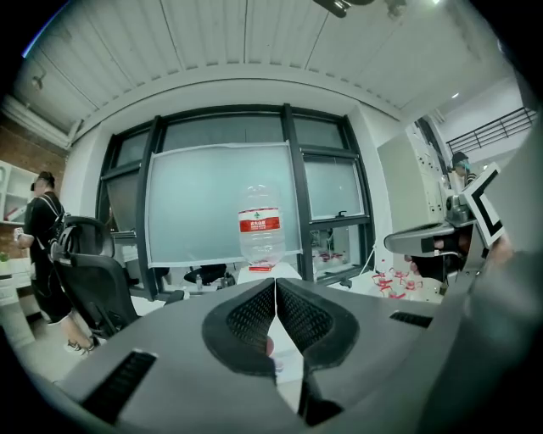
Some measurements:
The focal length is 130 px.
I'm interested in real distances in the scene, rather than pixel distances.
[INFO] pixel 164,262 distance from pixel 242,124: 5.8 feet
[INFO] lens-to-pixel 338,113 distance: 4.7 feet
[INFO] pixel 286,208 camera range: 4.2 feet
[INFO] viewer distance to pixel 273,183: 4.2 feet
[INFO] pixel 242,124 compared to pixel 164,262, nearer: pixel 164,262
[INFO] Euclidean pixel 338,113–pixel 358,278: 7.2 feet
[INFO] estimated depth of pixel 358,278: 4.0 feet
